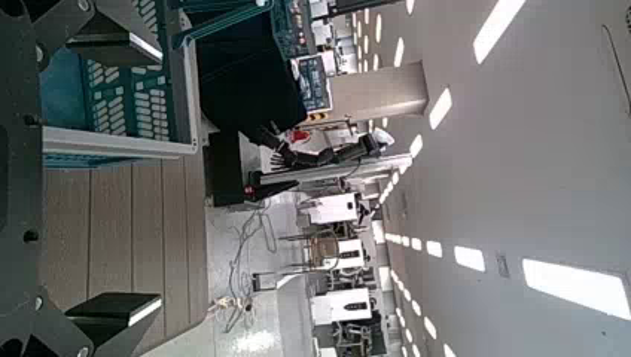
Q1. distance from camera to point 66,78, in cm? Reply in plain English.
A1. The image puts point 66,78 at a depth of 42.0 centimetres.

Q2. Where in the image can you see a crate?
A2. 112,89

Q3. Estimate depth: point 69,118. Measure in cm. Reply in plain English.
A3. The estimated depth of point 69,118 from the camera is 41.8 centimetres.

